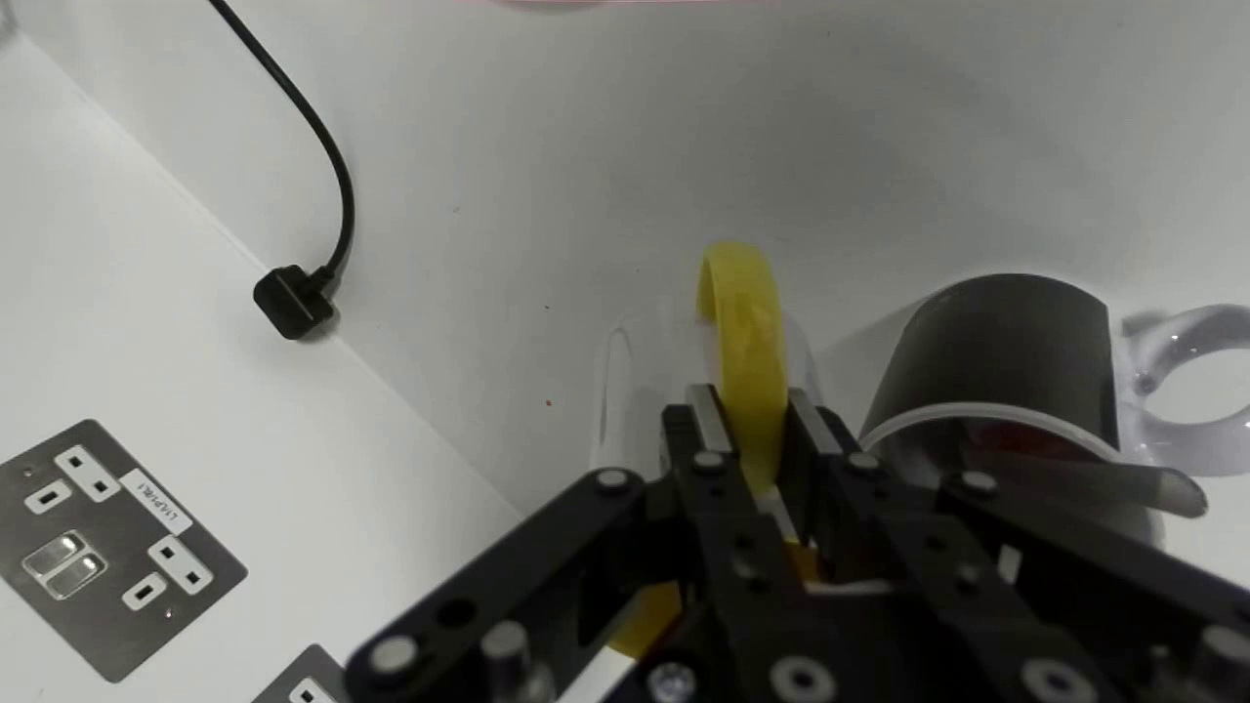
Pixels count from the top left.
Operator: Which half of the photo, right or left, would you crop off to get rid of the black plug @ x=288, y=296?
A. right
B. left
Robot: B
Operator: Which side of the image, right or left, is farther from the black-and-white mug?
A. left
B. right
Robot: A
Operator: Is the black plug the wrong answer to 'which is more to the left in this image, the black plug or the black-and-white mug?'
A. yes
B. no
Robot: B
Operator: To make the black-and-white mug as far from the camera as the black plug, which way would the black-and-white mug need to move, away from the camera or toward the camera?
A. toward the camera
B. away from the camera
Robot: B
